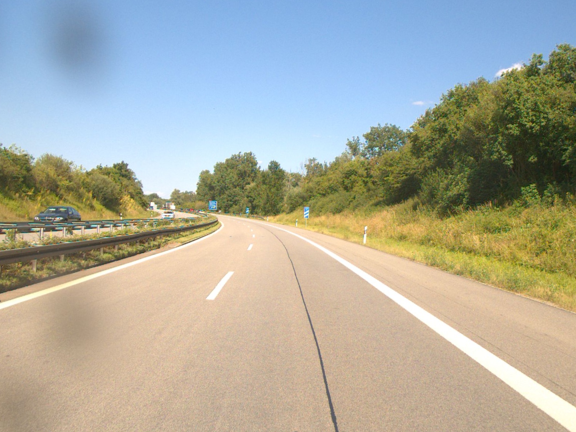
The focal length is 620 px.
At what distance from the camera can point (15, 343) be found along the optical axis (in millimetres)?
7680

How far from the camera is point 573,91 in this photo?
27634 millimetres

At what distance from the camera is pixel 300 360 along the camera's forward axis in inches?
266

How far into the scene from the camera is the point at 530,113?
2860 centimetres

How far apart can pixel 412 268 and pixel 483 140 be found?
21.6 metres

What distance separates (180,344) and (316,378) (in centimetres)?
235

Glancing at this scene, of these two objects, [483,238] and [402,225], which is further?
[402,225]

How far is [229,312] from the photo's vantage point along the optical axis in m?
10.00

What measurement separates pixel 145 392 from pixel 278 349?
81.5 inches

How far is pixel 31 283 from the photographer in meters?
14.4

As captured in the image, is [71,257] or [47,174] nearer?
[71,257]

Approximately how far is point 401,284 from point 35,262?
9031 mm

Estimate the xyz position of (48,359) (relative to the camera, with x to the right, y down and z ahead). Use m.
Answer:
(-2.65, 1.52, 6.92)

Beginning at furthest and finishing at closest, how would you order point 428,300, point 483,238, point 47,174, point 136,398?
point 47,174
point 483,238
point 428,300
point 136,398

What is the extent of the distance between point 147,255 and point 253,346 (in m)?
18.2

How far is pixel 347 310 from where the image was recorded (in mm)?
10393

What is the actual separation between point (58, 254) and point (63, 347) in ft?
30.1

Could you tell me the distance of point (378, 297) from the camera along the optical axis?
12.0 m

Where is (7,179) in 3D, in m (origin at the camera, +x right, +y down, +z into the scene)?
(-28.67, -3.53, 64.14)

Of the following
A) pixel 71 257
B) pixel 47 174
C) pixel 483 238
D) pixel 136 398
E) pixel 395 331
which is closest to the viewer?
pixel 136 398

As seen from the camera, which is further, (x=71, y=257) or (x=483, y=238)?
(x=483, y=238)

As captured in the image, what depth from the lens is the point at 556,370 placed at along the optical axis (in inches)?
245

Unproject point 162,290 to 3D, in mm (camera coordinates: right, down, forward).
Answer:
(-2677, 1511, 13320)
